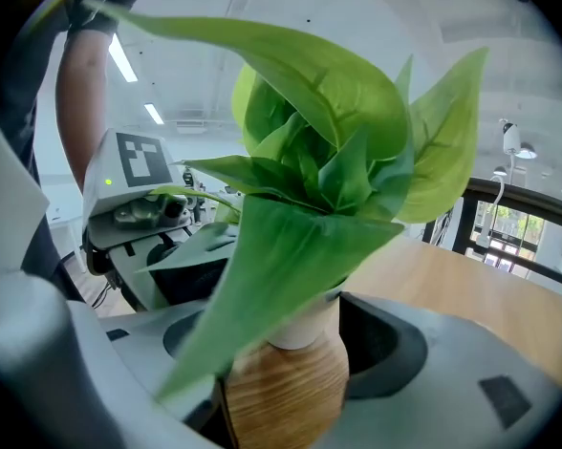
Which one is more distant from the lens: point (x=203, y=106) or point (x=197, y=141)?
point (x=197, y=141)
Point (x=191, y=150) is how far from the camera in feet? Digits only.
13.6
Checking: how far is point (x=199, y=138) from my camera right now in feet? Digits only.
13.6
Let me know whether point (x=197, y=128) is farther from the camera than 8 ft.
Yep
How far is point (x=183, y=133) from me, looking through this camera in feet? Digits only.
12.6
